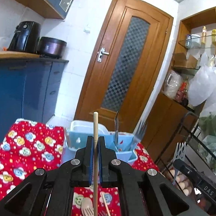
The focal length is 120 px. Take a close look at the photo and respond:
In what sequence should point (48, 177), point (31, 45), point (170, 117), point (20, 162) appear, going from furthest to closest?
point (170, 117)
point (31, 45)
point (20, 162)
point (48, 177)

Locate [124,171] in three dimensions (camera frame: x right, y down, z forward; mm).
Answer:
(12, 42, 69)

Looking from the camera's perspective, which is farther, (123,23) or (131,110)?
(131,110)

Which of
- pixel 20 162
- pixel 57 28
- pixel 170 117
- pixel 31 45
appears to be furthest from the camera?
pixel 57 28

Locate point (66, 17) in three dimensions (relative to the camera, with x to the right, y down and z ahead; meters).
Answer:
(-0.485, -1.150, 1.061)

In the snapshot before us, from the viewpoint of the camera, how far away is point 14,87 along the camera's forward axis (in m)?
0.490

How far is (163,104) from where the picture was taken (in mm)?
1164

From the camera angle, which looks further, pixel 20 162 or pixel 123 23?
pixel 123 23

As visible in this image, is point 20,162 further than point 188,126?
No

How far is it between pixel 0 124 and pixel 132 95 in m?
1.399

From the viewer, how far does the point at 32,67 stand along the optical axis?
62.0cm

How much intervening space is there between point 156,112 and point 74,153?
1236mm

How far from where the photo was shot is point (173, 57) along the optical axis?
1155 mm

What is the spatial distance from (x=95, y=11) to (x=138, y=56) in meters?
0.795

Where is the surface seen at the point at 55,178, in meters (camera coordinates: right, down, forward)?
(-0.033, 0.046, 0.059)

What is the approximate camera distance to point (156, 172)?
6.6 cm

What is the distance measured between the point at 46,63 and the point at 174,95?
1.301 metres

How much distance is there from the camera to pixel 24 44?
1.962ft

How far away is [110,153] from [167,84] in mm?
1329

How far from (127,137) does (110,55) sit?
1180mm

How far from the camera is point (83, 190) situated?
0.224 m

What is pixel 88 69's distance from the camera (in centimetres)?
130.8

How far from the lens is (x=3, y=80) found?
0.382 meters
